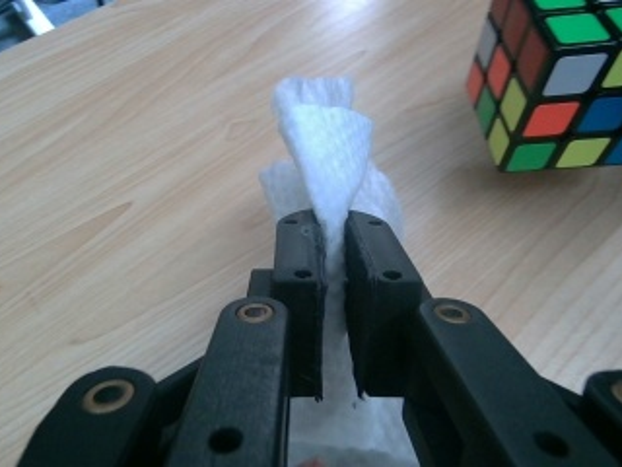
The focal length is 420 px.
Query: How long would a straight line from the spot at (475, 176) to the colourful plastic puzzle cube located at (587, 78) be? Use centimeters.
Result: Going straight from the spot at (475, 176) to the colourful plastic puzzle cube located at (587, 78) covers 8.2 cm.
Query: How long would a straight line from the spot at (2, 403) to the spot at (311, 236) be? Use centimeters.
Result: Going straight from the spot at (2, 403) to the spot at (311, 236) covers 15.8 cm.
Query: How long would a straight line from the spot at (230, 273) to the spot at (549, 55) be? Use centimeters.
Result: Going straight from the spot at (230, 273) to the spot at (549, 55) covers 14.5 cm.
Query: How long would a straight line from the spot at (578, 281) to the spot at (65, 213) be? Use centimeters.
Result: Going straight from the spot at (578, 281) to the spot at (65, 213) covers 24.7 cm.
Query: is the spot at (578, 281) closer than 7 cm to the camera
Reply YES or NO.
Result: NO.
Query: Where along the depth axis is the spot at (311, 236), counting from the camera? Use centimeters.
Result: The spot at (311, 236) lies at roughly 9.5 cm from the camera.
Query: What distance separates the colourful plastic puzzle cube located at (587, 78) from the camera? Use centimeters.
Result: The distance from the camera to the colourful plastic puzzle cube located at (587, 78) is 13.8 cm.
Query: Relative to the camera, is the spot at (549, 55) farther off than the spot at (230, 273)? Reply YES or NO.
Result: NO.
